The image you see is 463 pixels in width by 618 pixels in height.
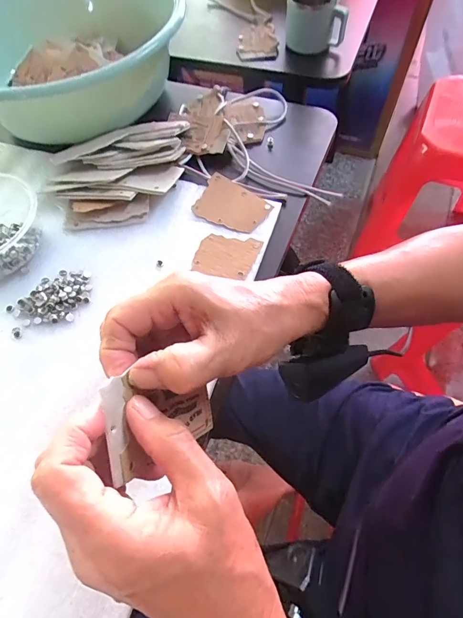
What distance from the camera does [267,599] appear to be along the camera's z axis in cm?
16.6

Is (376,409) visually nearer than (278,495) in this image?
Yes

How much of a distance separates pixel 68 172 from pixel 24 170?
0.270 ft

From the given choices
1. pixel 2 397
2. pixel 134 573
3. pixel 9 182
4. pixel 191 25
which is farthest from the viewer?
pixel 191 25

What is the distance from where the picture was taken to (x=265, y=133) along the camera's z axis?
1.477ft

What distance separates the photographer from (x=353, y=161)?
161.4cm

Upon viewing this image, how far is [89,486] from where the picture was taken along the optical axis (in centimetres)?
15.4

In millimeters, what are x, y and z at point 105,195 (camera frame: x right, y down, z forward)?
(-127, -115, 373)

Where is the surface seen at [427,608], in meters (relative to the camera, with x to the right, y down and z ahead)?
(0.154, 0.235, 0.289)

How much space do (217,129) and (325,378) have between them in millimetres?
325

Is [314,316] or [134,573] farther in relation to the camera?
[314,316]

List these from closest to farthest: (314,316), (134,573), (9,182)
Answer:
(134,573) → (314,316) → (9,182)

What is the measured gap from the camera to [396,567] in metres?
0.319

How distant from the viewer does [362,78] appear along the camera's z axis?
3.943 ft

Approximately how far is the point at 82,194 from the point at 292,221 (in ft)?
0.719

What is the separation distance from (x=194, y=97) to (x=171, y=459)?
18.41 inches

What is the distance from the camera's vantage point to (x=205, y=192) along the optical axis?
0.391m

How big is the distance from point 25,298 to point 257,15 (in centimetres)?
59.6

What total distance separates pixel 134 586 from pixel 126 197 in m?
0.321

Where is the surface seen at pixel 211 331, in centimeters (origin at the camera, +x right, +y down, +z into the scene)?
(-1.1, 1.2, 20.0)

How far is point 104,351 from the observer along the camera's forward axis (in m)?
0.202

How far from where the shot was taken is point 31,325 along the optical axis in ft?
1.059

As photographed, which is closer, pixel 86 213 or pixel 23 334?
pixel 23 334
